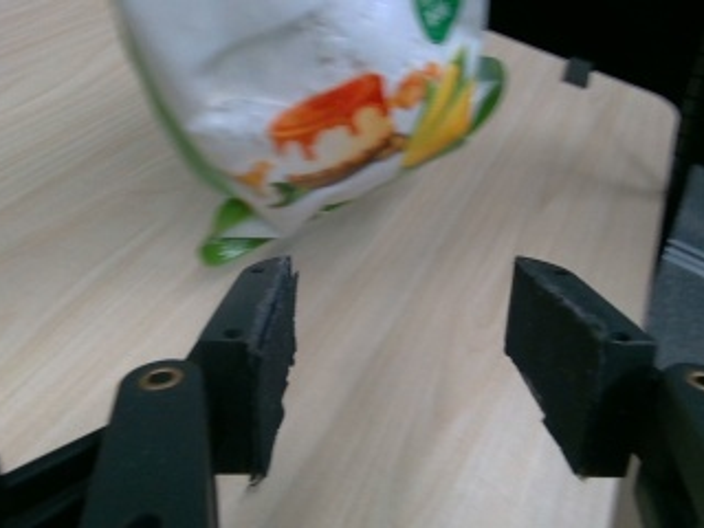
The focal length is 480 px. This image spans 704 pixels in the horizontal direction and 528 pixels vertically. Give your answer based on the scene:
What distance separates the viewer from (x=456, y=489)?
170 millimetres

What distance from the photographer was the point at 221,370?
0.236 ft

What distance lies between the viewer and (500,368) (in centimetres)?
20.5

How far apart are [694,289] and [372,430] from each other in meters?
1.245

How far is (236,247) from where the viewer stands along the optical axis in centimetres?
19.9

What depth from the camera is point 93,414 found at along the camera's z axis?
0.171m

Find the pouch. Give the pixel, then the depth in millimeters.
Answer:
[324, 108], 157 millimeters

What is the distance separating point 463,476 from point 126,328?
0.143 m

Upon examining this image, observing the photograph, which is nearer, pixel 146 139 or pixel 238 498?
pixel 238 498

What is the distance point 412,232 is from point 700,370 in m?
0.186

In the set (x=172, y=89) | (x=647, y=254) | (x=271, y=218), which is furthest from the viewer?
(x=647, y=254)

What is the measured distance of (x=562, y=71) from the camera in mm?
389

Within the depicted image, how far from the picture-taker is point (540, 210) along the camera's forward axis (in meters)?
0.275

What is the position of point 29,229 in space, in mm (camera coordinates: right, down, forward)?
(-147, -16, 218)

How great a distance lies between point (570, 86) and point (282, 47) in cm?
31.1

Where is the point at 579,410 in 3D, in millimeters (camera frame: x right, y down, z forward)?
(36, 23, 75)

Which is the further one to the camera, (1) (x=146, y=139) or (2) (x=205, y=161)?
(1) (x=146, y=139)

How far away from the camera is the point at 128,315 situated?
0.198 meters
